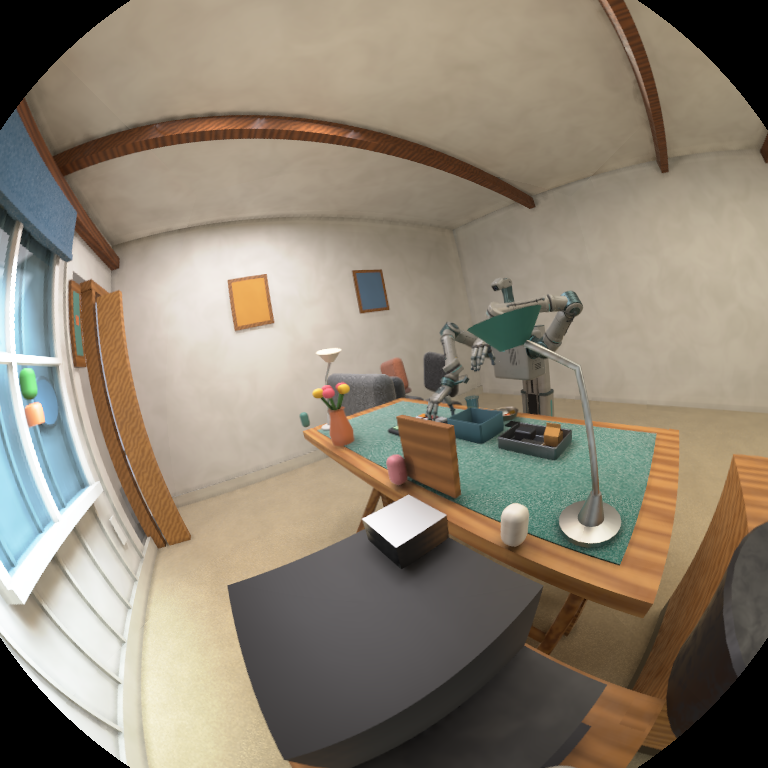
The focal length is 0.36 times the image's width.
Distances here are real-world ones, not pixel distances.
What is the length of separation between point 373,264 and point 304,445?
241.3 cm

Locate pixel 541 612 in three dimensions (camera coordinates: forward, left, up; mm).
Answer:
(776, -687, -997)

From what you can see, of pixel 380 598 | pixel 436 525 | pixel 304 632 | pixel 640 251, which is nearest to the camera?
pixel 304 632

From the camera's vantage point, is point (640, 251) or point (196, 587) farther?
point (640, 251)

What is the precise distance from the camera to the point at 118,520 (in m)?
1.109

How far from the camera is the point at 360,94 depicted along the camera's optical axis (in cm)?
109.3

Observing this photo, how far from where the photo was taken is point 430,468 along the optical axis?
0.690 meters

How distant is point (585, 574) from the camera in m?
0.302

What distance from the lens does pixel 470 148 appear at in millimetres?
1840

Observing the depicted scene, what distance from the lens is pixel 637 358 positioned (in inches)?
92.03

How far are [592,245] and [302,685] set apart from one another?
3.996 metres

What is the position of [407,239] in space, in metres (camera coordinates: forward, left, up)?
(3.675, -0.344, 2.115)

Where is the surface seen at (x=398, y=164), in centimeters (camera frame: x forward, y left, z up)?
(208.1, -13.9, 210.9)

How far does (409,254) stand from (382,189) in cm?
124.2

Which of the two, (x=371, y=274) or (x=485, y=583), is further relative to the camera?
(x=371, y=274)

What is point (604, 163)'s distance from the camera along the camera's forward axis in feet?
5.544

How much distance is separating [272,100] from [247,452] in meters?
3.099

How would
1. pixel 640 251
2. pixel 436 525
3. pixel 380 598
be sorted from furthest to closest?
pixel 640 251 → pixel 436 525 → pixel 380 598

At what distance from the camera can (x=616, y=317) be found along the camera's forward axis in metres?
2.463

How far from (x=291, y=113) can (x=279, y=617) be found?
2292 mm

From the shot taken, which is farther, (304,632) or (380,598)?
(380,598)

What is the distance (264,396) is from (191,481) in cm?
125.1

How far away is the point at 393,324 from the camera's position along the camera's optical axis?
359.3 cm
